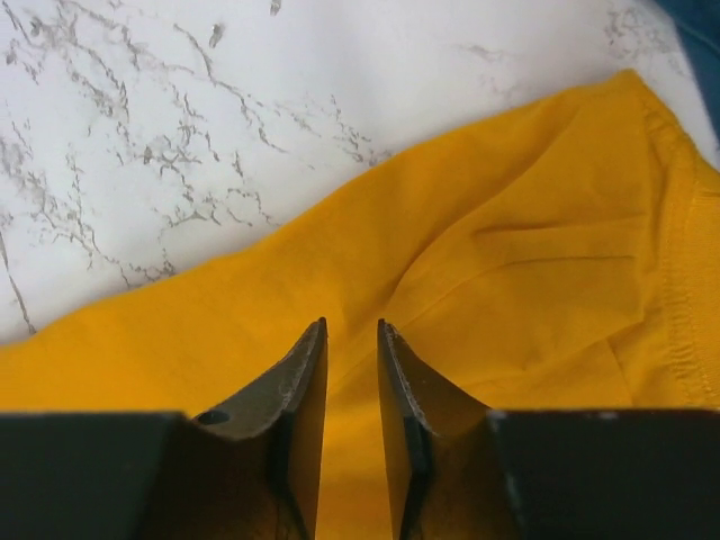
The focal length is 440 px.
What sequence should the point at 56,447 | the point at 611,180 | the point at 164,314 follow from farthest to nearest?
the point at 164,314
the point at 611,180
the point at 56,447

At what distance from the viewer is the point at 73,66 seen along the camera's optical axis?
0.609ft

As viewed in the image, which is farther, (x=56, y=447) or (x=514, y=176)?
(x=514, y=176)

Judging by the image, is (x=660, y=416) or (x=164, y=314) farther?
(x=164, y=314)

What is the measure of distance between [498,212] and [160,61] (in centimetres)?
15.1

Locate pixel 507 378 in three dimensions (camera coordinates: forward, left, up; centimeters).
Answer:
(16.8, -5.8, -4.1)

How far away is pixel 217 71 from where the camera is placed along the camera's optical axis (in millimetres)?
179

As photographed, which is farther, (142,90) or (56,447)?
(142,90)

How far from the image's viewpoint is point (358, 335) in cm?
17.2

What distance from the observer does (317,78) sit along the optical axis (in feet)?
0.572

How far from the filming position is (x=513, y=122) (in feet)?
0.536

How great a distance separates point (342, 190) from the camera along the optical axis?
0.565 feet

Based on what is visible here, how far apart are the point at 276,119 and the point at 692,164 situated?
15.7 cm

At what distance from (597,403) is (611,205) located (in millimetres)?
75

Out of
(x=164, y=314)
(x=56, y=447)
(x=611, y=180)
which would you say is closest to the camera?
(x=56, y=447)

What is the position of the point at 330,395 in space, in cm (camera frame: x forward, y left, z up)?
(17.2, 1.1, -4.9)

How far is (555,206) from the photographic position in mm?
161

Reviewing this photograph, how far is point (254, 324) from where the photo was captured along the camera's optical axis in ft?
0.573

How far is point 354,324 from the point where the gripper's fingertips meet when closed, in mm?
23

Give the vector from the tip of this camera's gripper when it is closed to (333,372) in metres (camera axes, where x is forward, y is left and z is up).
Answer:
(0.023, 0.008, -0.019)

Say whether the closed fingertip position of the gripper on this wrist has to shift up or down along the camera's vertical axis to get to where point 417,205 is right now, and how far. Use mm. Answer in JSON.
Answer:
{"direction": "up", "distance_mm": 46}

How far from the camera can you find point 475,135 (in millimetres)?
165

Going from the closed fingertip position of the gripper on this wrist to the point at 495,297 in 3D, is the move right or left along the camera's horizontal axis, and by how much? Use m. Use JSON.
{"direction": "right", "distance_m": 0.054}

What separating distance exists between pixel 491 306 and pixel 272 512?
0.123m

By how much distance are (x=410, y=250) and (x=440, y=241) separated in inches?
0.47

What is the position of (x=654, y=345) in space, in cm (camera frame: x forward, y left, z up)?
(16.3, -11.1, -2.8)

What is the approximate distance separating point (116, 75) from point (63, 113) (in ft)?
0.095
